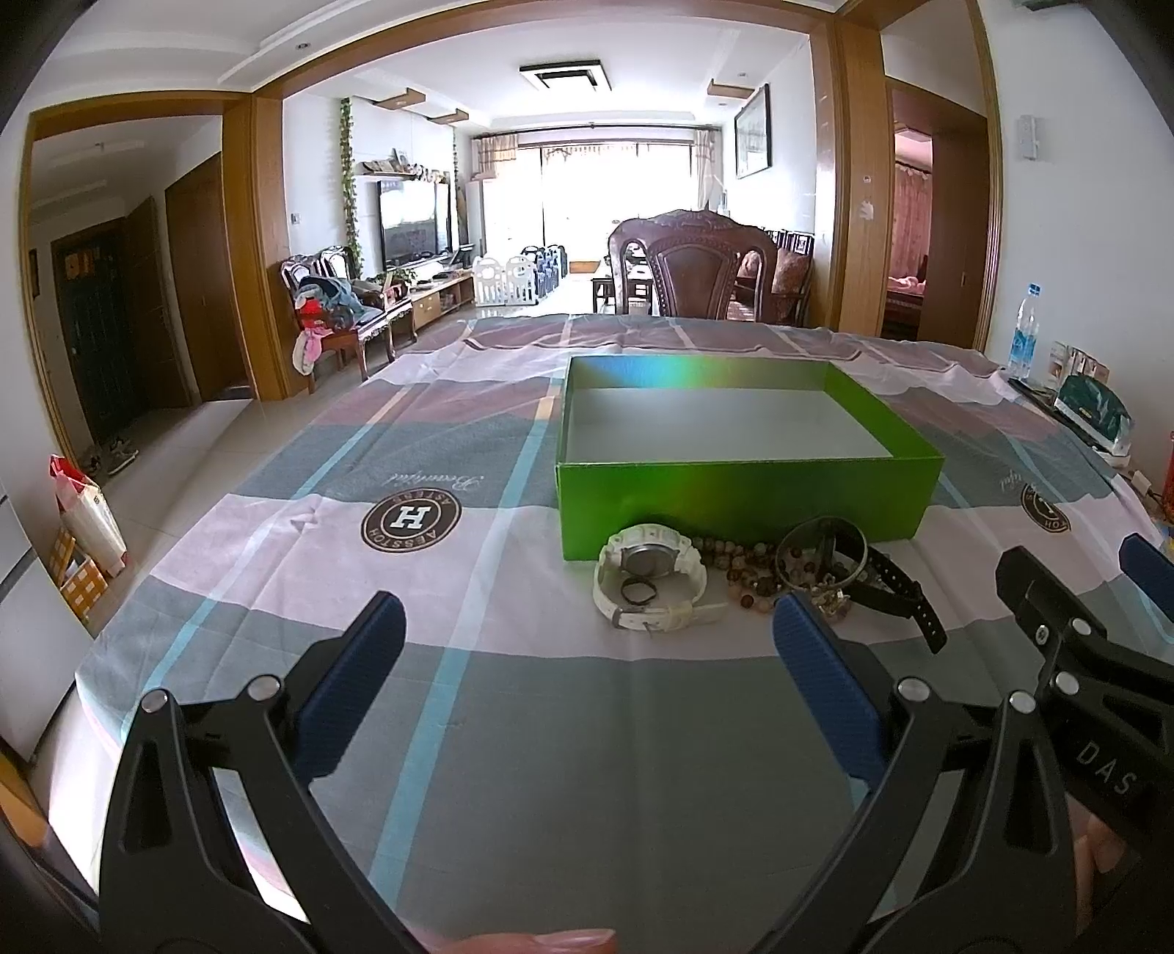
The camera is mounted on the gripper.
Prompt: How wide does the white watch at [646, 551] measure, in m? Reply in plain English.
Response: 0.065 m, roughly.

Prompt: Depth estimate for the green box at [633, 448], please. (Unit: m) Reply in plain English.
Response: It's roughly 0.409 m from the lens.

